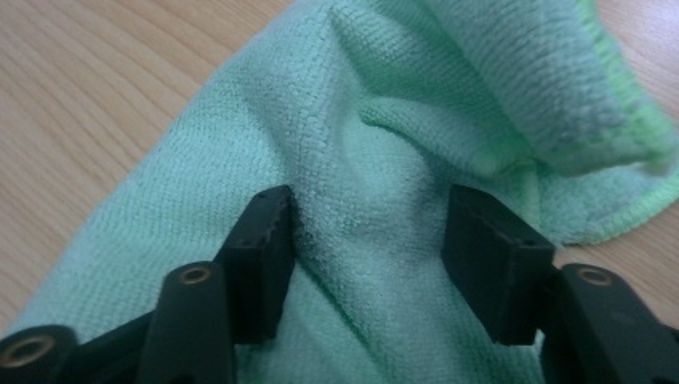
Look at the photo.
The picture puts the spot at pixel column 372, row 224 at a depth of 89 mm.
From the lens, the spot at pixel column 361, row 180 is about 92 mm away.
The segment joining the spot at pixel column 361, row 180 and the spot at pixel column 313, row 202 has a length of 14 mm.
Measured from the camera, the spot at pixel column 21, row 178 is 130 mm away.
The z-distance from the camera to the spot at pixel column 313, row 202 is 90 mm.
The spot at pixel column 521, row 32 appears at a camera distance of 66 mm.
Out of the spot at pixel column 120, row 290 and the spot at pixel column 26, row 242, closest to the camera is the spot at pixel column 120, row 290.
